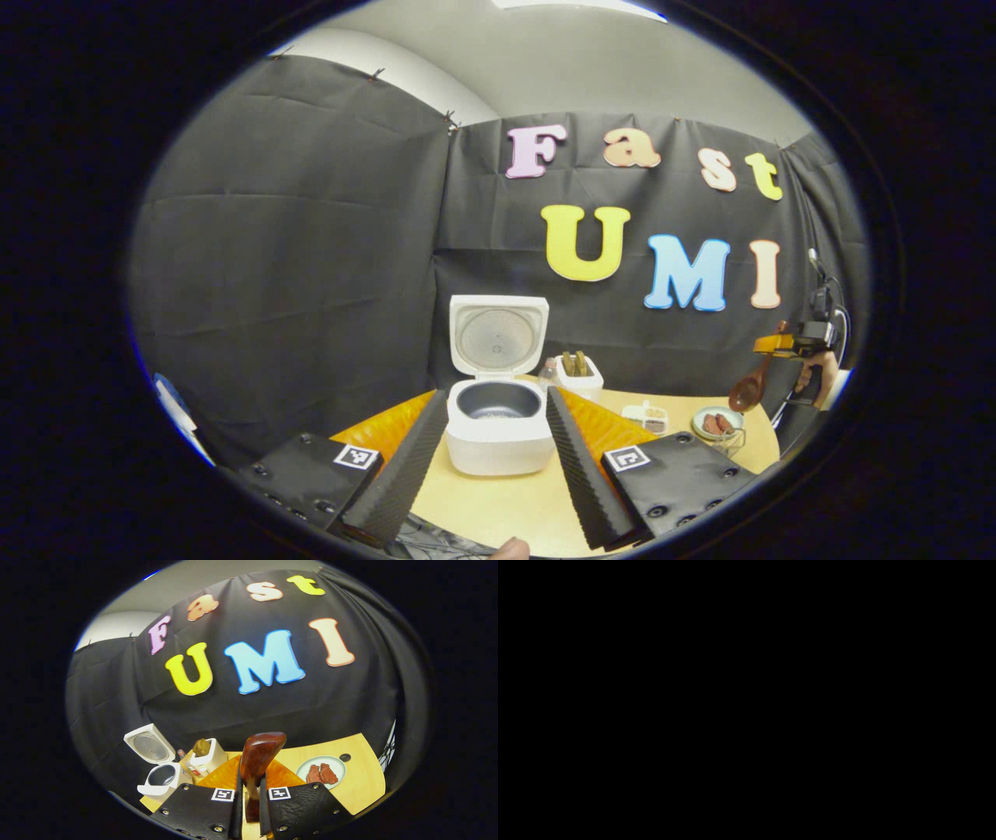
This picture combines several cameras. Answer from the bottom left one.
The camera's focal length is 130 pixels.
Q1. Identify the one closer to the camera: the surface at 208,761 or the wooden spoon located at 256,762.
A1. wooden spoon located at 256,762

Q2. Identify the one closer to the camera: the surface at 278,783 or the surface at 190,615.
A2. surface at 278,783

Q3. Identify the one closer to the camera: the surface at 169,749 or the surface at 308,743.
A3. surface at 169,749

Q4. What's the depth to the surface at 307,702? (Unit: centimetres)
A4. 57.7

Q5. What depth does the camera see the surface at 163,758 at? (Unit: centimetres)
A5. 45.9

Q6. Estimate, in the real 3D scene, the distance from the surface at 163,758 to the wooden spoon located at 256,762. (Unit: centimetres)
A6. 64.3

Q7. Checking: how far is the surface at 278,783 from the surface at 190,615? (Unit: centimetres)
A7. 91.9

